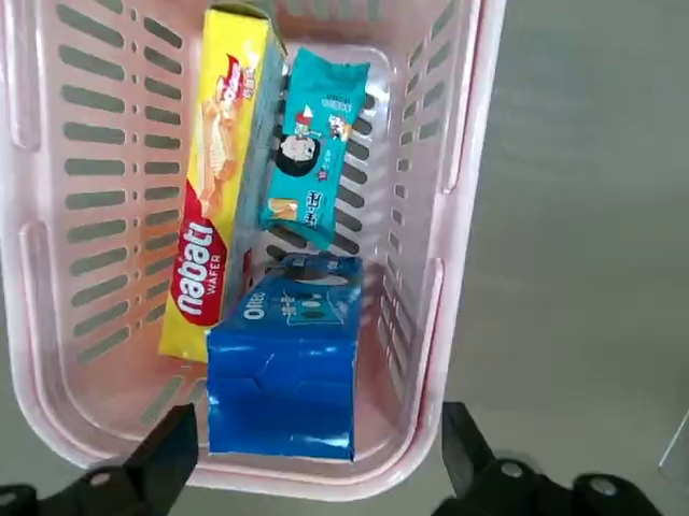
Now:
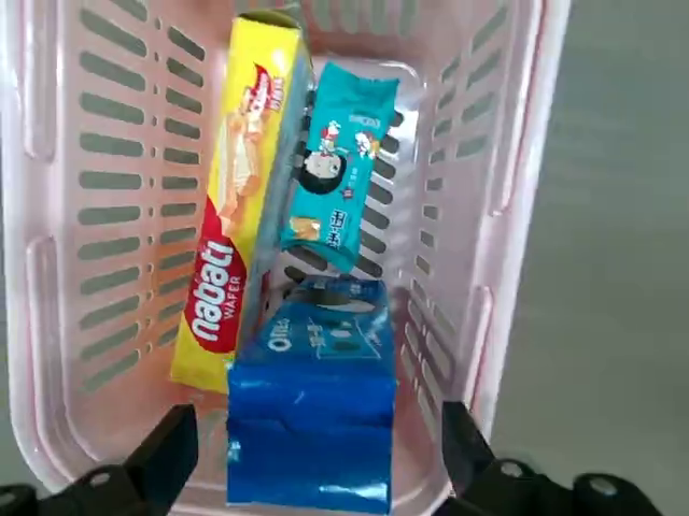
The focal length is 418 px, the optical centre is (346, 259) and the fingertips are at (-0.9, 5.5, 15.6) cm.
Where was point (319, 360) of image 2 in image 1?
[288, 326]
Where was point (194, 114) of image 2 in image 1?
[173, 101]
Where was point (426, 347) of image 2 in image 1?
[396, 317]
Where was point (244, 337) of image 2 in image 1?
[227, 310]
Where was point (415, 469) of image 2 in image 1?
[383, 426]
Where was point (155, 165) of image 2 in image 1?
[137, 151]
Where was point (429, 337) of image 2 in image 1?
[397, 307]
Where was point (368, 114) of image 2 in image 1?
[340, 98]
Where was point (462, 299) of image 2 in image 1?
[421, 271]
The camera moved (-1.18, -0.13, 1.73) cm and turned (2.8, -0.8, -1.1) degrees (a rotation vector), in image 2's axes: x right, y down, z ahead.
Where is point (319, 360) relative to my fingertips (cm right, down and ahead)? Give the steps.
In image 1: (288, 326)
Lens distortion: small
With the camera's turn undone = (288, 326) rotated by (-2.8, 0.8, 1.1) degrees = (292, 346)
Disparity in x = 292 - 319 = -27 px
Pixels from centre = 292 - 346 = -54 px
Depth = (focal length * move right - pixels from centre * move ahead) / disparity = (418 * (-1.18) - (-54) * 1.73) / (-27) = (-493.24 - (-93.42)) / (-27) = -399.82 / (-27) = 14.8 cm
Right of the camera = (x - centre x) * depth / focal length = (319 - 346) * 14.8 / 418 = -1.0 cm
Down from the camera = (y - centre y) * depth / focal length = (360 - 259) * 14.8 / 418 = 3.6 cm
Offset = (right, down, depth) - fingertips = (-1.0, 3.6, 14.8) - (-0.9, 5.5, 15.6) = (-0.1, -1.9, -0.8) cm
Would the fingertips close on that exact spot? no
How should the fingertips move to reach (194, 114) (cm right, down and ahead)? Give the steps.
In image 1: (173, 101)
Lens distortion: small
With the camera's turn undone = (173, 101) rotated by (-2.8, 0.8, 1.1) degrees = (185, 122)
Disparity in x = 185 - 194 = -9 px, too small to triangulate
Depth by eye ≈ 27.1 cm
Right of the camera = (x - centre x) * depth / focal length = (194 - 346) * 27.1 / 418 = -9.9 cm
Down from the camera = (y - centre y) * depth / focal length = (114 - 259) * 27.1 / 418 = -9.4 cm
Offset = (right, down, depth) - fingertips = (-9.9, -9.4, 27.1) - (-0.9, 5.5, 15.6) = (-9.0, -14.9, 11.5) cm
Would the fingertips close on that exact spot? no
